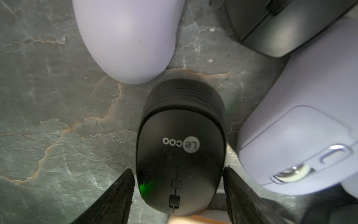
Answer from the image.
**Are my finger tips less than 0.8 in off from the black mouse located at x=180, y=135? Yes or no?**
no

